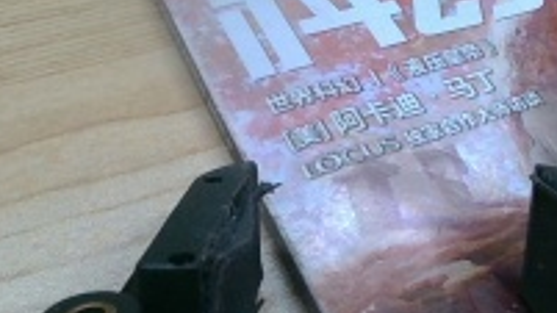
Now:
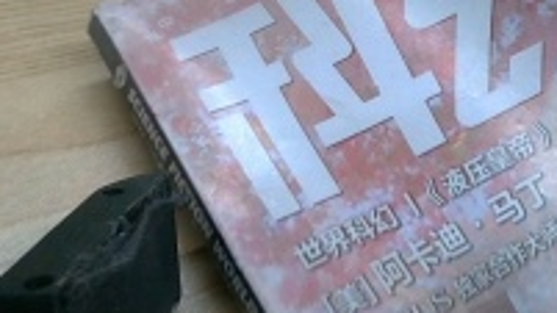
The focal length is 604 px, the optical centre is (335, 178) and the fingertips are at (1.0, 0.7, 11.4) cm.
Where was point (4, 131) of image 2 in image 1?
[103, 103]
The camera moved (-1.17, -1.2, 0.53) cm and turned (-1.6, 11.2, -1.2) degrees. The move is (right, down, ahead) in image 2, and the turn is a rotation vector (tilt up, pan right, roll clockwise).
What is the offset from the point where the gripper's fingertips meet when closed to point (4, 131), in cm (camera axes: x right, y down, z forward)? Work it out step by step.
Same point in image 1: (103, 103)
Lens distortion: small
Without the rotation = (103, 103) rotated by (1.6, -11.2, 1.2) degrees = (-45, 70)
Disparity in y = 70 − 131 = -61 px
Pixels from centre = 70 − 178 = -108 px
Depth = (focal length × move down − pixels from centre × move ahead) / disparity = (604 × (-1.2) − (-108) × 0.53) / (-61) = (-724.8 − (-57.24)) / (-61) = -667.56 / (-61) = 10.9 cm
Right of the camera = (x − centre x) × depth / focal length = (4 − 335) × 10.9 / 604 = -6.0 cm
Down from the camera = (y − centre y) × depth / focal length = (131 − 178) × 10.9 / 604 = -0.8 cm
From the fingertips = (right, down, depth) − fingertips = (-6.0, -0.8, 10.9) − (1.0, 0.7, 11.4) = (-7.0, -1.5, -0.5) cm
Between the fingers? no
